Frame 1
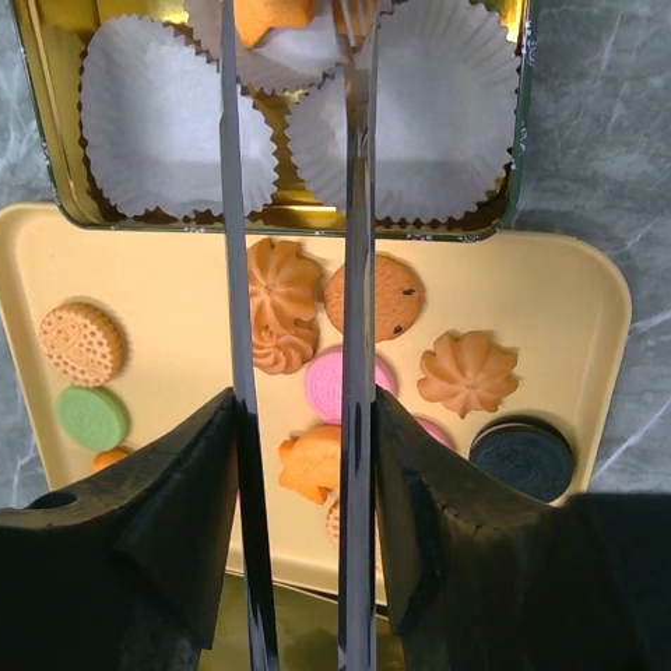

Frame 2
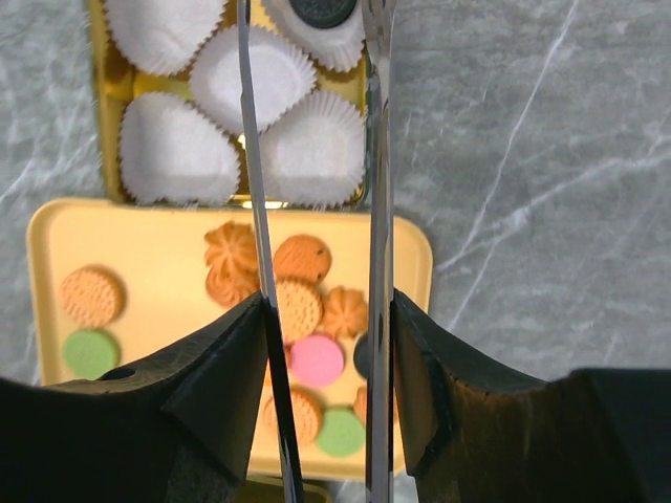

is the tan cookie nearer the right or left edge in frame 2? left
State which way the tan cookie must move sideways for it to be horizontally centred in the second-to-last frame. right
